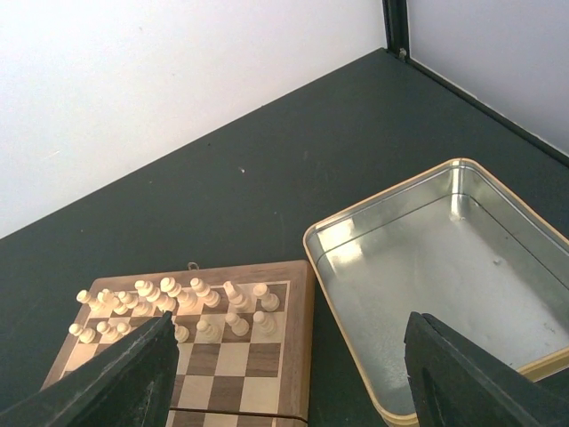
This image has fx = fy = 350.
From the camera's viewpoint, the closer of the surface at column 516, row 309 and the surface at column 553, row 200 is the surface at column 516, row 309.
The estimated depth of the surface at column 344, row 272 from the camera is 36.2 cm.
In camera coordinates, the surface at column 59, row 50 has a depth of 50.2 cm.
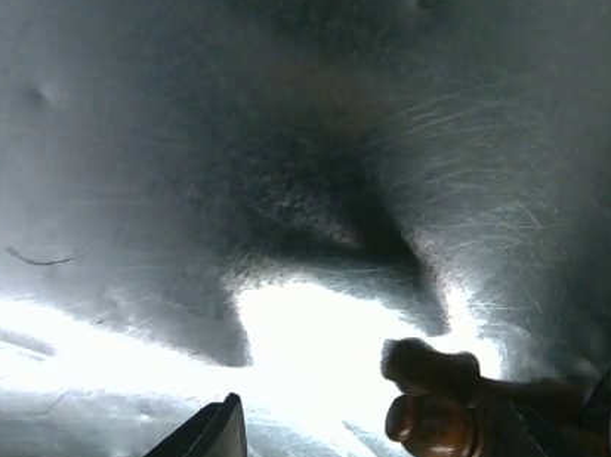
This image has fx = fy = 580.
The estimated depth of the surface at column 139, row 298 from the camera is 11.0 cm.
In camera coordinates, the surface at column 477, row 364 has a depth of 11.6 cm.
